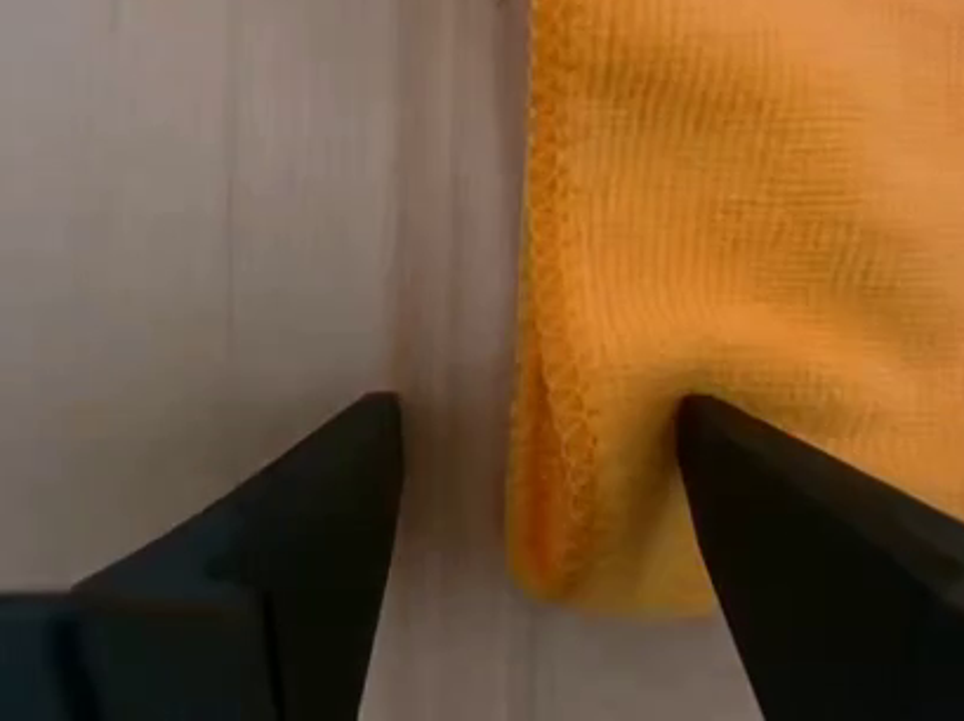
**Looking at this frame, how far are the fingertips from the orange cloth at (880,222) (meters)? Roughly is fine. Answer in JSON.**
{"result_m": 0.05}

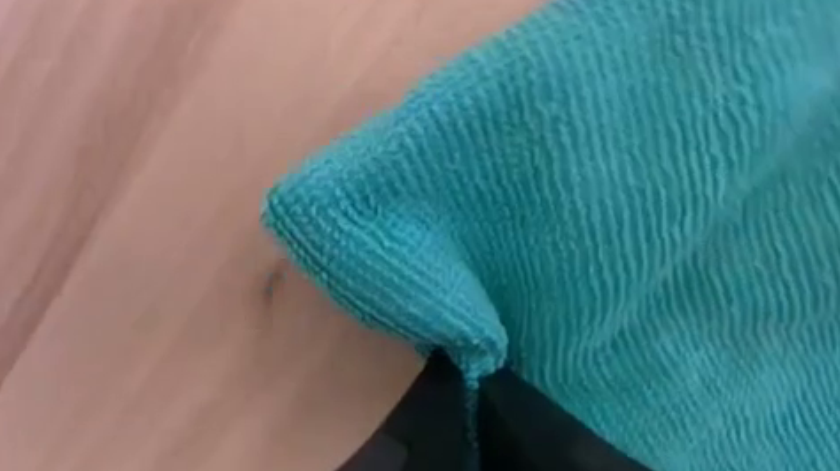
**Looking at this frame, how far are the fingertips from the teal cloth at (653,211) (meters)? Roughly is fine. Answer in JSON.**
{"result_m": 0.05}

